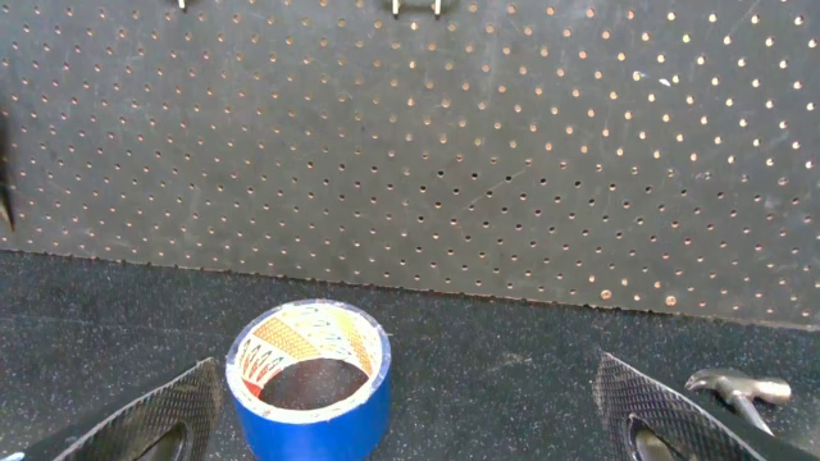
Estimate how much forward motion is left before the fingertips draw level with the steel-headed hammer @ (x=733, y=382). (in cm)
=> 12.0 cm
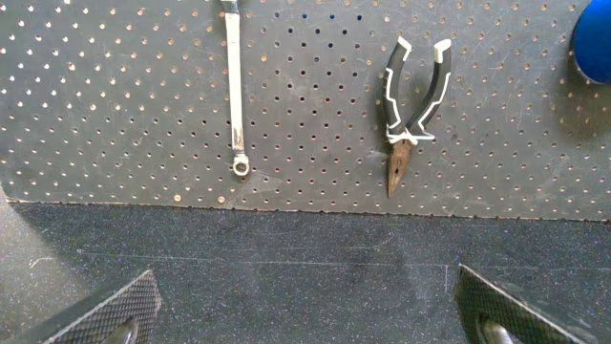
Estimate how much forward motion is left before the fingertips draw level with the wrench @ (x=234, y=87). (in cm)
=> 24.0 cm
